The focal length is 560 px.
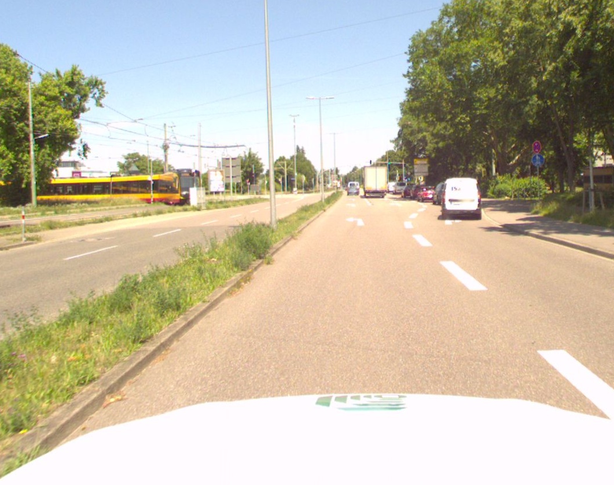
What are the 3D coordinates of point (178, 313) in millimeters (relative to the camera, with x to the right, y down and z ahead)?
(-1398, 762, 6553)

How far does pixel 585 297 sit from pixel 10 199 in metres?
53.2

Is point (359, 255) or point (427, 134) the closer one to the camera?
point (359, 255)

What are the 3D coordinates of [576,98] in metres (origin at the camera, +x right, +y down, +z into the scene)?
(9.62, -5.01, 18.76)

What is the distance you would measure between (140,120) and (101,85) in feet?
80.3

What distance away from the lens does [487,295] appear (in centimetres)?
771

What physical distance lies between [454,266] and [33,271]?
28.4ft

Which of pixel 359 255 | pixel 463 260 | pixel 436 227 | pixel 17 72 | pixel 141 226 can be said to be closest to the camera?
pixel 463 260

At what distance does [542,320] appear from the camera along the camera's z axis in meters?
6.14

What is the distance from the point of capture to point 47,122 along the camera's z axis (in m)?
48.7

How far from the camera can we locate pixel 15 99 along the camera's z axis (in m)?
48.6

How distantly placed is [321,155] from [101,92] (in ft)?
80.2

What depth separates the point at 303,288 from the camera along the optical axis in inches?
342

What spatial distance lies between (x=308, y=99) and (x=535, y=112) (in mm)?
19741

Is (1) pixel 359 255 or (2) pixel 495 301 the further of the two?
(1) pixel 359 255

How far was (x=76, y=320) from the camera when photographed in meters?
6.15

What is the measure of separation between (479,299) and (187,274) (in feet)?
13.3

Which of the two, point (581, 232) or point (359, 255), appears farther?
point (581, 232)

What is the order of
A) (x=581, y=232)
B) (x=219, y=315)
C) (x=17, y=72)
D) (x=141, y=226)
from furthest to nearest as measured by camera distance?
(x=17, y=72) > (x=141, y=226) > (x=581, y=232) > (x=219, y=315)

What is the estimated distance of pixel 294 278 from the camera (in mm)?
9723

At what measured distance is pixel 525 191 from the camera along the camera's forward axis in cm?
4573

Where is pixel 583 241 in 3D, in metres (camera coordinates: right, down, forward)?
(6.76, -0.02, 13.18)

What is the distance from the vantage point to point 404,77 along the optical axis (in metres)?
49.8
